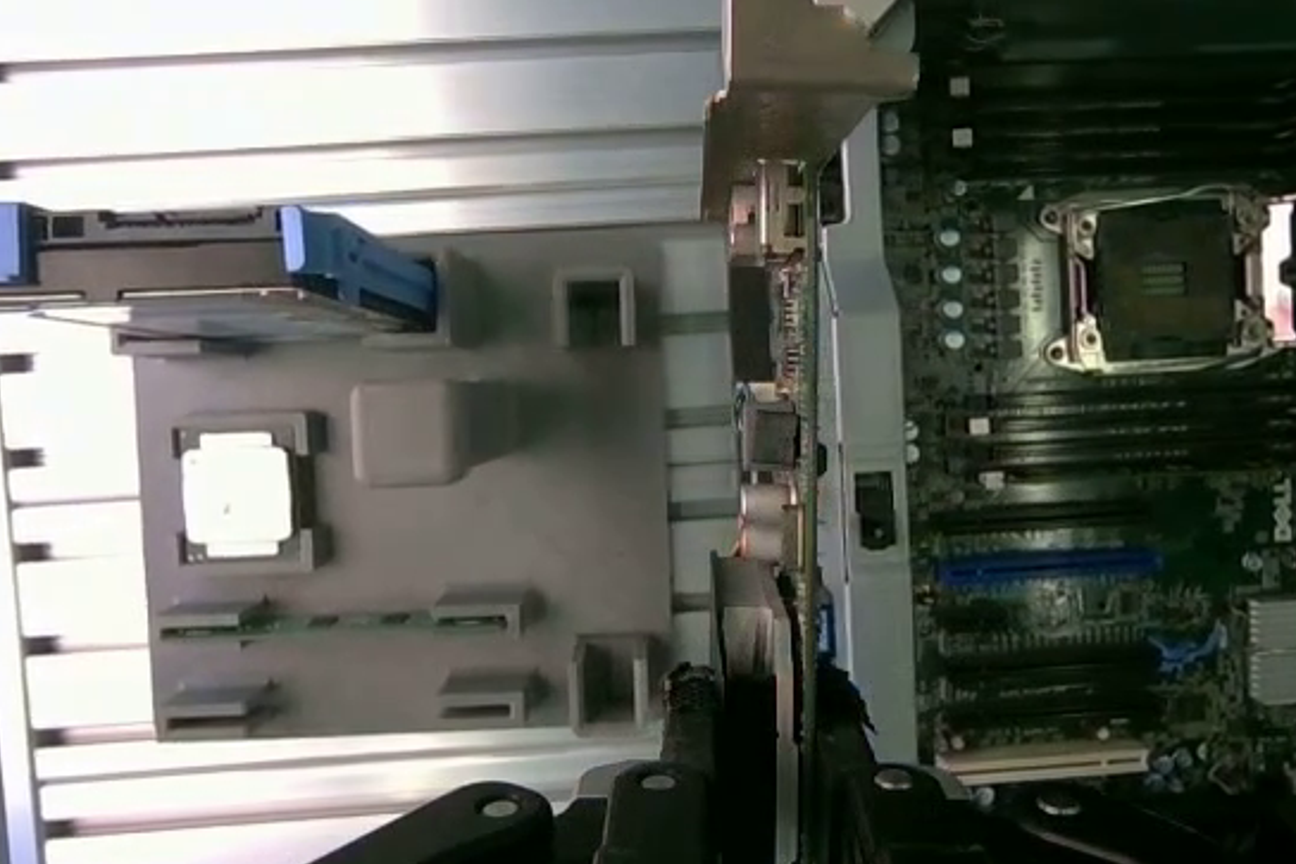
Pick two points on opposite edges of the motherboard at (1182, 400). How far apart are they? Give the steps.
True span ≈ 30.5 cm
Edge pixels: (1182, 63), (1182, 791)
Span in the image = 791 - 63 = 728 px
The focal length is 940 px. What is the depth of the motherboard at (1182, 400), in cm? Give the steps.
Distance from the camera = focal length * true span / span in the image = 940 * 30.5 / 728 = 39.4 cm
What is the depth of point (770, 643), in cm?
14.5
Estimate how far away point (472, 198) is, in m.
0.40
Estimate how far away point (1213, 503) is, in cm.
39.4
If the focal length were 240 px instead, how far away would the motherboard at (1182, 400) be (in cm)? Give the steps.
Distance from the camera = focal length * true span / span in the image = 240 * 30.5 / 728 = 10.1 cm
